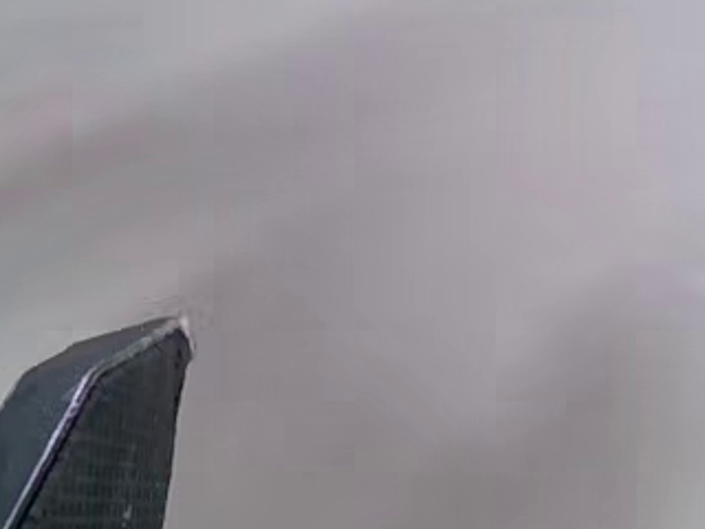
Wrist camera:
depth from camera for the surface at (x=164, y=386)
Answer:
It's 0.090 metres away.
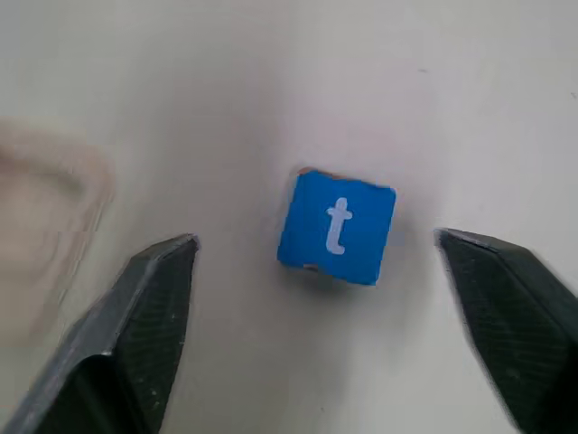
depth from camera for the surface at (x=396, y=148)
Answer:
It's 0.119 metres away.
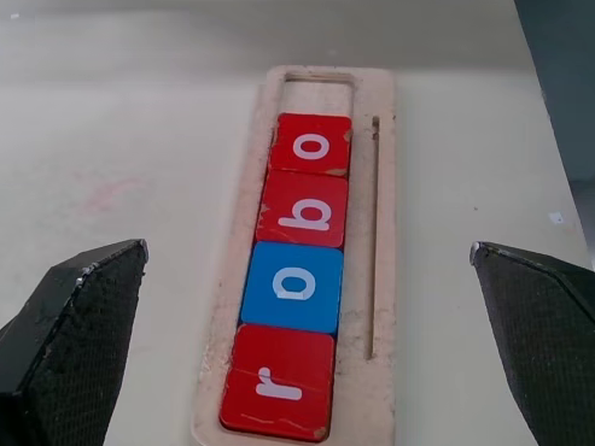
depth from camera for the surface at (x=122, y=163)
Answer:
It's 0.201 metres away.
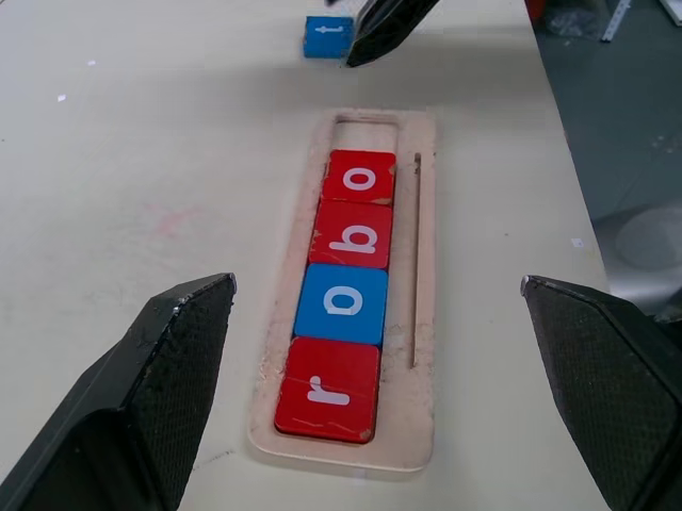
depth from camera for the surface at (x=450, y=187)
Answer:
It's 0.195 metres away.
